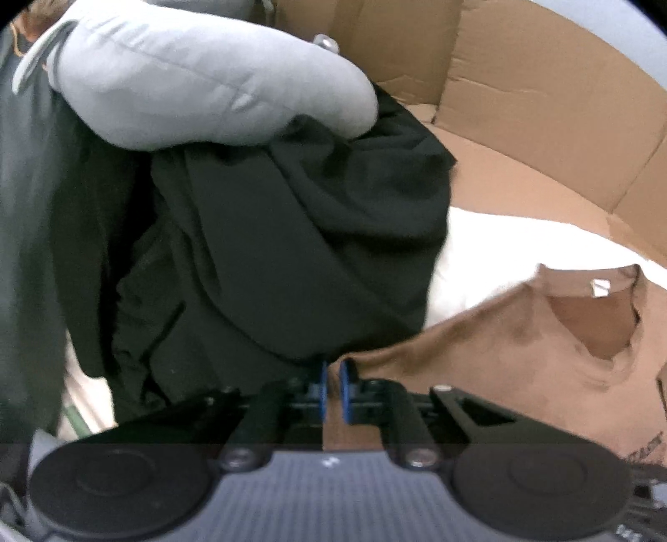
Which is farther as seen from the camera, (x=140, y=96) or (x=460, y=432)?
(x=140, y=96)

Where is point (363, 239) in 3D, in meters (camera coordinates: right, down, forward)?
(0.017, -0.030, 0.166)

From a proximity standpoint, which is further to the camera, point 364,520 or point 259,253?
point 259,253

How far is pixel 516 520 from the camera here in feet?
0.120

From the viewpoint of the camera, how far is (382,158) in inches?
6.94

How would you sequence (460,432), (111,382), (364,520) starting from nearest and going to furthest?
(364,520), (460,432), (111,382)

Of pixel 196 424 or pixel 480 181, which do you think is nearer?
pixel 196 424

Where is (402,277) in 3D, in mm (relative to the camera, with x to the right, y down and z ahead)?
(41, -9, 178)

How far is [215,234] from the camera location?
149 mm

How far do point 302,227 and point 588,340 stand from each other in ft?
0.801

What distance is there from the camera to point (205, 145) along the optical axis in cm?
15.3

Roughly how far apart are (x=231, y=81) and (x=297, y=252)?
3.85 inches

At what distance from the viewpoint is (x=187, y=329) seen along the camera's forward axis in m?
0.162

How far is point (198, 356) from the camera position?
6.35 inches

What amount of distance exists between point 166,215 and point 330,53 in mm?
152

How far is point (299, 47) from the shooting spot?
0.460ft

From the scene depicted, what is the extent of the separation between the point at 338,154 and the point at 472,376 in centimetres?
15.6

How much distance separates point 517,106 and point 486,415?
364 mm

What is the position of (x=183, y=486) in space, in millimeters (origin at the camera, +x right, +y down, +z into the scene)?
(-30, 39, 48)

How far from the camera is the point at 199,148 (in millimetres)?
151

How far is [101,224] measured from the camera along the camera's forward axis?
148 mm

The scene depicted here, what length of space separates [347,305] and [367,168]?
0.084 meters

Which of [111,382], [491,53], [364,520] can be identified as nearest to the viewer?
[364,520]
